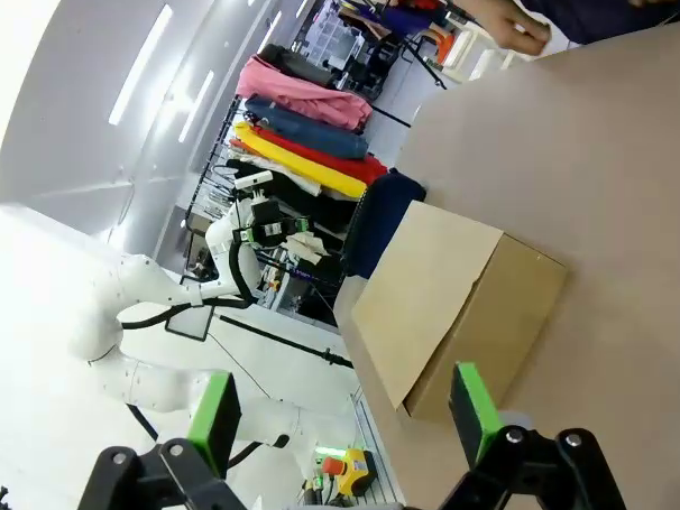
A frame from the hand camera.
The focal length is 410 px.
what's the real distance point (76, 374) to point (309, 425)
96.6 centimeters
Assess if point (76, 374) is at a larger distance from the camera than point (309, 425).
yep
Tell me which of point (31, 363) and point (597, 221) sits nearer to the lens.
point (597, 221)
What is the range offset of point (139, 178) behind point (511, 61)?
186.5 centimeters
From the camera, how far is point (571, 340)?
29.8 centimeters
